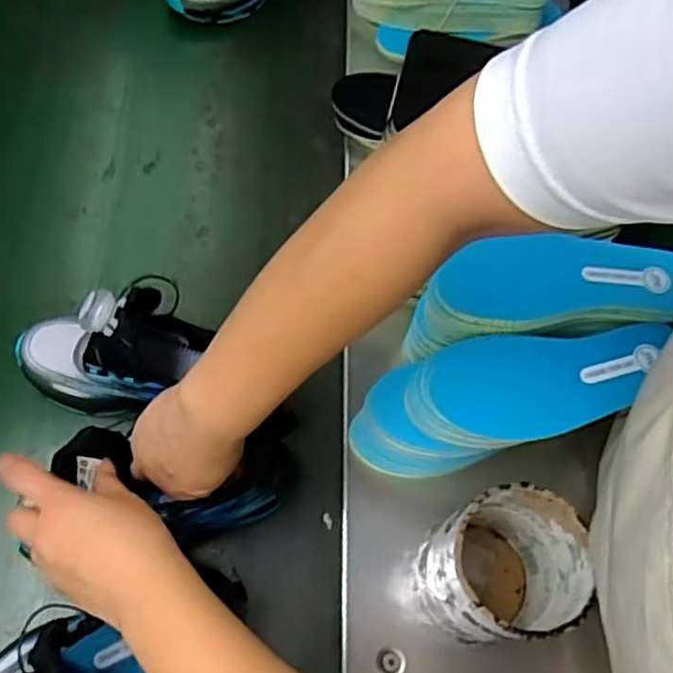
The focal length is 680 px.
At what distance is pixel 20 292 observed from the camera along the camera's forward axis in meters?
0.565

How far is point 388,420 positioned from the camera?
477mm

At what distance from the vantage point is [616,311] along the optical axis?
472 mm

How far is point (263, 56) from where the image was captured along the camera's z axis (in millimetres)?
704

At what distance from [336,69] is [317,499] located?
449 millimetres

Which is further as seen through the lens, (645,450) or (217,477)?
(217,477)

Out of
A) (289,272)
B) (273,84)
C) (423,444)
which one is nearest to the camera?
(289,272)

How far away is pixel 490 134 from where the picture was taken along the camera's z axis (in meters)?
0.257

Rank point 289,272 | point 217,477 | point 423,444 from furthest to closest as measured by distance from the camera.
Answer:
point 423,444, point 217,477, point 289,272

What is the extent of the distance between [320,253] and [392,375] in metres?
0.192

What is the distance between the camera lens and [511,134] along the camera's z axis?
0.251 meters

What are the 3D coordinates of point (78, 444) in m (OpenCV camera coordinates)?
(-0.163, 0.068, 0.418)

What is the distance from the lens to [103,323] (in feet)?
1.445

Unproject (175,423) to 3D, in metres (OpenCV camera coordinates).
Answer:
(-0.096, 0.052, 0.396)

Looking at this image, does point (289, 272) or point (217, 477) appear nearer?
point (289, 272)

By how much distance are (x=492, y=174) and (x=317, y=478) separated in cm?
32.8

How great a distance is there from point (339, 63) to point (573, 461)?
465 millimetres

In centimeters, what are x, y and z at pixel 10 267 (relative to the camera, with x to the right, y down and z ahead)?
(-28.2, -5.9, 57.3)

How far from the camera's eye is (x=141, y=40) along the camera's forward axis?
0.688 meters

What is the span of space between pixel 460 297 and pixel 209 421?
0.184m

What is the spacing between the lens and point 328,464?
0.534m

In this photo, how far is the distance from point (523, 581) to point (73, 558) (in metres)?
0.308

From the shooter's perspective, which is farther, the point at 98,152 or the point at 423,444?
the point at 98,152
